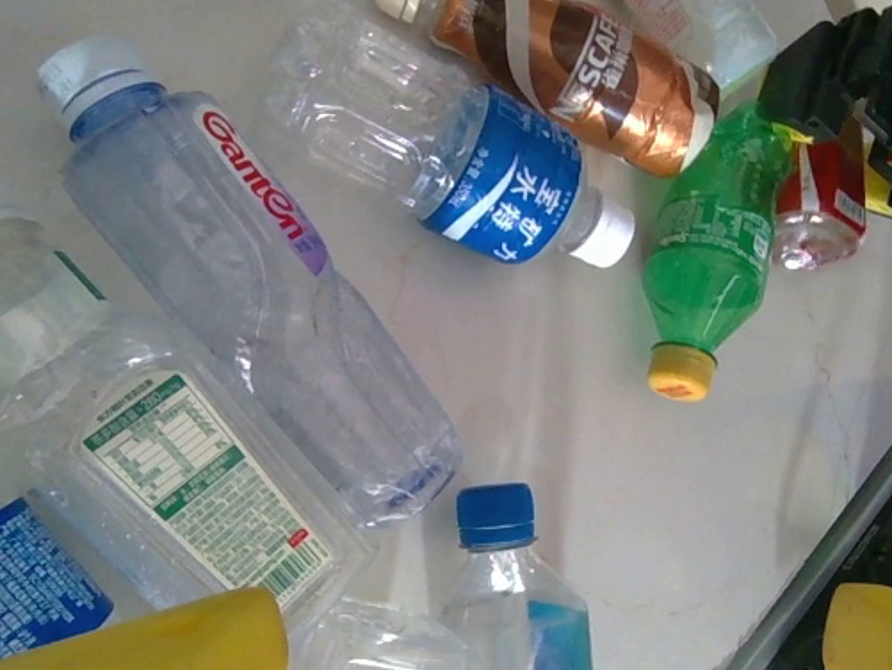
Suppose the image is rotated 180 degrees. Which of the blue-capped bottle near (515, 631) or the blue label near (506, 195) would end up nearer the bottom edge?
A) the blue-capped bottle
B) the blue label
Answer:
B
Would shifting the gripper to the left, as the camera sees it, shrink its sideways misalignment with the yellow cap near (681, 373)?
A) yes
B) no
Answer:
B
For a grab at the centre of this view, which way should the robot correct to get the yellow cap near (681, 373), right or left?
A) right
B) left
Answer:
A
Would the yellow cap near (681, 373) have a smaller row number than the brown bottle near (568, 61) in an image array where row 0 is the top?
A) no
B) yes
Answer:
A
